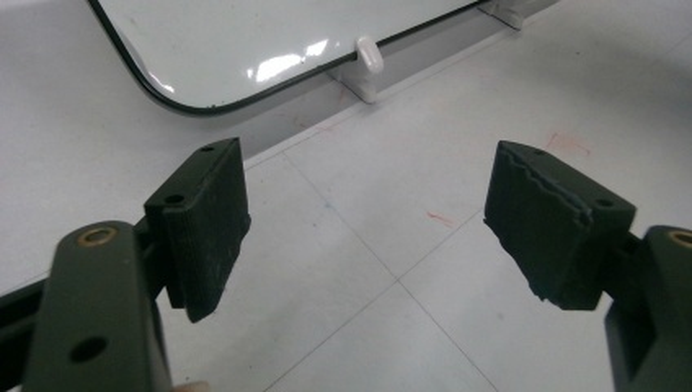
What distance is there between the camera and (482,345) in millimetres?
148

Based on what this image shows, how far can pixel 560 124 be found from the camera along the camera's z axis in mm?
235

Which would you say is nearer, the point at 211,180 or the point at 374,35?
the point at 211,180

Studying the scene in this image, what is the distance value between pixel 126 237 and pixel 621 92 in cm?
32.8

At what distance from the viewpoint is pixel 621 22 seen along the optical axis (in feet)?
1.073

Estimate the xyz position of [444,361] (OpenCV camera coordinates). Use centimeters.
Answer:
(4.0, 6.7, 14.3)

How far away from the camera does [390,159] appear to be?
0.201 meters

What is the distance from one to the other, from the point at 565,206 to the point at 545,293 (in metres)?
0.022

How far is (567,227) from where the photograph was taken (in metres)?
0.077

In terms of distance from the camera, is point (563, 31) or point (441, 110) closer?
point (441, 110)

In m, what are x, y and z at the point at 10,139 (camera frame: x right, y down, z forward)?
(-0.173, -0.029, 0.181)

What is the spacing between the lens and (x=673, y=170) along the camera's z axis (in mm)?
223

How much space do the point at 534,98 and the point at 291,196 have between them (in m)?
0.188

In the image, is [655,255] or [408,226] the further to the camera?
[408,226]

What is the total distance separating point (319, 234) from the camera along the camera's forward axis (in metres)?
0.169

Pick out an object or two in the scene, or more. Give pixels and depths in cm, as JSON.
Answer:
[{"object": "small white clip", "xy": [369, 56], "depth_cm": 20.0}]

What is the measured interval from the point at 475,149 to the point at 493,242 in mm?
63

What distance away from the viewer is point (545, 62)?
27.6 cm
